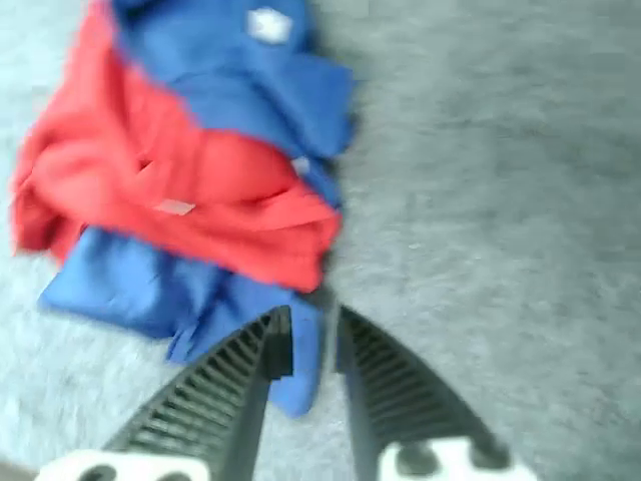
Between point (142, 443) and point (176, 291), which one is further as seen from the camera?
point (176, 291)

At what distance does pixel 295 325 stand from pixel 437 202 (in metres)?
0.11

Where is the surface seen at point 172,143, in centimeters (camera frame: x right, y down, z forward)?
(-7.2, -4.8, 22.3)

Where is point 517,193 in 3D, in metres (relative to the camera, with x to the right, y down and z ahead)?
(0.110, -0.027, 0.251)

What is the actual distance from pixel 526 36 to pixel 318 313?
19.4 cm

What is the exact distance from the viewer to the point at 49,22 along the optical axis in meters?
0.31

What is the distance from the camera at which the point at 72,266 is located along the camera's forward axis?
0.24 meters

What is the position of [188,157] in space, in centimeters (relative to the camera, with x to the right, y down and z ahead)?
(-6.5, -4.2, 22.5)

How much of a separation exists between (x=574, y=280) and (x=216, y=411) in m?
0.23

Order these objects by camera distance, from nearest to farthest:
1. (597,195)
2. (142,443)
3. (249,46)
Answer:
1. (142,443)
2. (249,46)
3. (597,195)

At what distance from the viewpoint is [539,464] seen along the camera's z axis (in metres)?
0.25

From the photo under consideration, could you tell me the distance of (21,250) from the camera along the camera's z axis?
10.25 inches

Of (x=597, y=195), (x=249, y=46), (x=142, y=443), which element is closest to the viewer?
(x=142, y=443)

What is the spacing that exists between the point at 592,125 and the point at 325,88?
0.14 metres

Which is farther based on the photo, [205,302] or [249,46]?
[205,302]

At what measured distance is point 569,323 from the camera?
9.79 inches

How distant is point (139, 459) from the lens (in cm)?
7.3

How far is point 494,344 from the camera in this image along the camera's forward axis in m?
0.26

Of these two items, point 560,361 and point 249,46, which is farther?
point 560,361

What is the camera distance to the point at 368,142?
0.873ft

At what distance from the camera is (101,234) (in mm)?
249

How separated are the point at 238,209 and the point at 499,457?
0.19 meters

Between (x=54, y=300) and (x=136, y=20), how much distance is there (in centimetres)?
14.3
